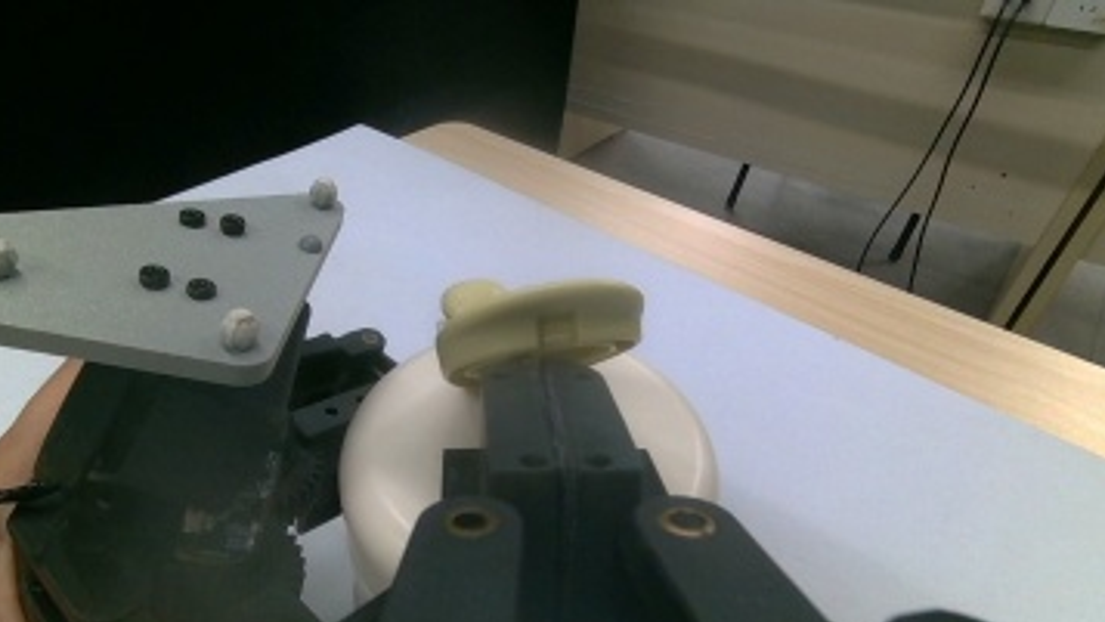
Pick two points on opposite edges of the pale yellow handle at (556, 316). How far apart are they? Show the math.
True size ≈ 3.4 cm
Opposite edges: (436, 342), (642, 299)
Size in pixels = √((642 - 436)² + (342 - 299)²) = 210 px
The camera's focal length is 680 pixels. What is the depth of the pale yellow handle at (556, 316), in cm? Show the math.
Distance from the camera = focal length × true size / size in pixels = 680 × 3.4 / 210 = 11.0 cm
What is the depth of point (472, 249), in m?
0.406
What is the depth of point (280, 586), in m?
0.135
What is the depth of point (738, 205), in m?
1.793
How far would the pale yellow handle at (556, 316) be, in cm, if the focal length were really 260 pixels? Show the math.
Distance from the camera = focal length × true size / size in pixels = 260 × 3.4 / 210 = 4.2 cm
